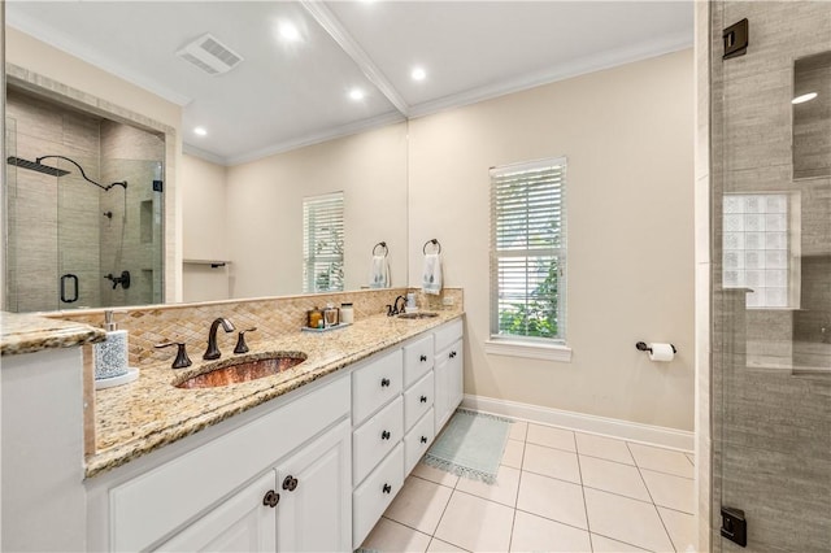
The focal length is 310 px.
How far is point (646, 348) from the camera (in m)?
2.078
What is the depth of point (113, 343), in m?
0.896
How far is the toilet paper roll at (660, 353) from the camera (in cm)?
199.2
